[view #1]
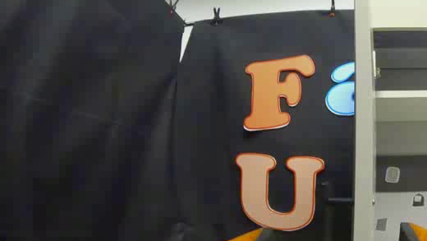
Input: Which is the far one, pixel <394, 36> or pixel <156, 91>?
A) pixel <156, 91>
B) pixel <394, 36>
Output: A
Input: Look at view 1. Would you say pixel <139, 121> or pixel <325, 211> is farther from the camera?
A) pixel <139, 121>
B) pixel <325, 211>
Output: A
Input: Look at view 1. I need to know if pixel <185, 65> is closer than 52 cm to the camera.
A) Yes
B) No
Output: B
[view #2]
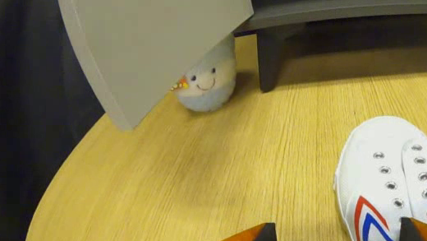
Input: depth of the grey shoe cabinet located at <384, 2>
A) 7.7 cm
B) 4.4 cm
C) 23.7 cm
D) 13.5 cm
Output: C
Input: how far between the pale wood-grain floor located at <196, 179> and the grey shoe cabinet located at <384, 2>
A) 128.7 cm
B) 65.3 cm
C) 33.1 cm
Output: C
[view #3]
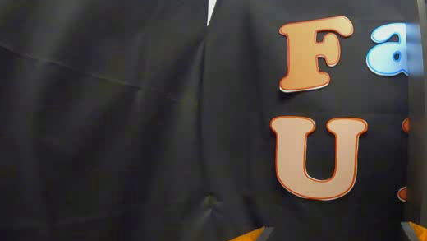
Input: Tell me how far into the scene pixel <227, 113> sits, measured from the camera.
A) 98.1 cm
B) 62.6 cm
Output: A
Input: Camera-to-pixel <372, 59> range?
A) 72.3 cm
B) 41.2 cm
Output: A
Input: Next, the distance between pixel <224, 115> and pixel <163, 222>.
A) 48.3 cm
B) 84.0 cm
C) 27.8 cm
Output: A
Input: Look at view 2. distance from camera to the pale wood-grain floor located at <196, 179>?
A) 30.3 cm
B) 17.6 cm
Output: A
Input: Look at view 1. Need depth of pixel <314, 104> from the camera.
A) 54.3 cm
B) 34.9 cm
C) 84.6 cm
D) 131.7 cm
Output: C
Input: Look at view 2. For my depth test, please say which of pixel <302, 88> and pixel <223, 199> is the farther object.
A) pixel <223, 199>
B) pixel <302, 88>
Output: B
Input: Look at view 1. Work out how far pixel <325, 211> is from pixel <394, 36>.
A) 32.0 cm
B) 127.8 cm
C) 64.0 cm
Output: C
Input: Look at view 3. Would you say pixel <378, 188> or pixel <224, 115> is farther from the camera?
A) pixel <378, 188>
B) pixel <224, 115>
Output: B
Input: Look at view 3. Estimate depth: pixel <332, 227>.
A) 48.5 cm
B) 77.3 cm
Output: B
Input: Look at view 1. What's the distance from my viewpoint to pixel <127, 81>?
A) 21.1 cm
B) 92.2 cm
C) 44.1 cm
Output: B
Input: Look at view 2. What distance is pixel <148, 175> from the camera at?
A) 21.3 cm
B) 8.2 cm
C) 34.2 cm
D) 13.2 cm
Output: C
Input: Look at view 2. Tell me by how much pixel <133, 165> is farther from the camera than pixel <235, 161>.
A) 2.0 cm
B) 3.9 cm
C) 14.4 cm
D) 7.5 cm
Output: D
